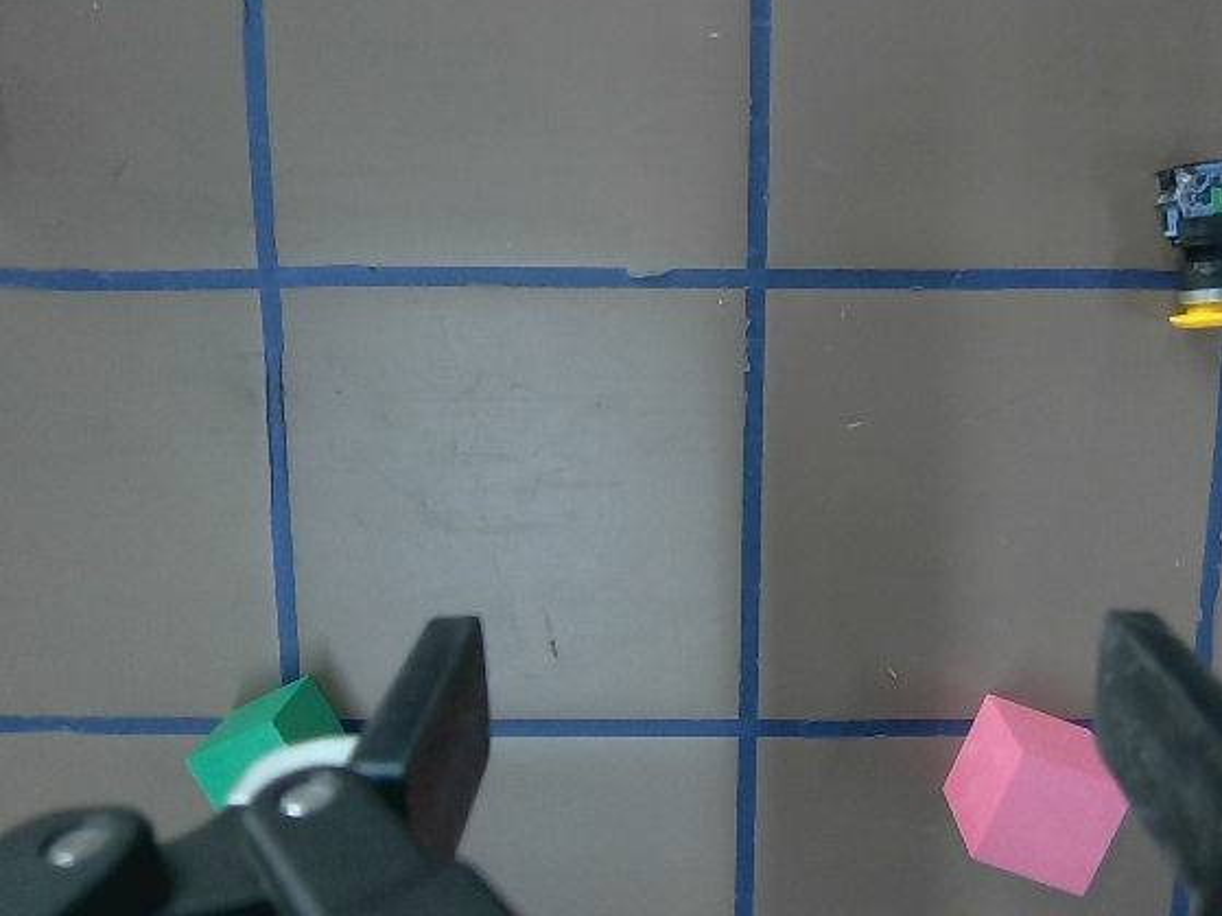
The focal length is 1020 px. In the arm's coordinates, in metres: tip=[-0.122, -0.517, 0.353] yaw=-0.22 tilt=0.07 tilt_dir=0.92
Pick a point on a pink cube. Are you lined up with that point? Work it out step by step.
Pink cube: at (1032, 794)
Going straight down, the gripper lands at: (735, 368)
Error right in the picture: about 0.134 m
Error up in the picture: about -0.195 m
Picture right, in the arm's axes = (cos(yaw), sin(yaw)) = (cos(-0.22), sin(-0.22)) = (0.976, -0.218)
Picture up, in the arm's axes = (-sin(yaw), cos(yaw)) = (0.218, 0.976)
Move = error right * picture right + error up * picture up = 0.134 * (0.976, -0.218) + (-0.195) * (0.218, 0.976) = (0.088, -0.220) m
New position = tip + move = (-0.122, -0.517) + (0.088, -0.220) = (-0.034, -0.737) m
Distance to move = sqrt(0.088^2 + (-0.220)^2) = 0.237 m
Lined up (within 0.02 m)? 0.237 >= 0.02, so no
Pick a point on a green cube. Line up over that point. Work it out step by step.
Green cube: at (294, 713)
Going straight down, the gripper lands at: (735, 368)
Error right in the picture: about -0.219 m
Error up in the picture: about -0.165 m
Picture right, in the arm's axes = (cos(yaw), sin(yaw)) = (cos(-0.22), sin(-0.22)) = (0.976, -0.218)
Picture up, in the arm's axes = (-sin(yaw), cos(yaw)) = (0.218, 0.976)
Move = error right * picture right + error up * picture up = -0.219 * (0.976, -0.218) + (-0.165) * (0.218, 0.976) = (-0.250, -0.113) m
New position = tip + move = (-0.122, -0.517) + (-0.250, -0.113) = (-0.372, -0.630) m
Distance to move = sqrt((-0.250)^2 + (-0.113)^2) = 0.274 m
Lined up before moving (within 0.02 m)? 0.274 >= 0.02, so no
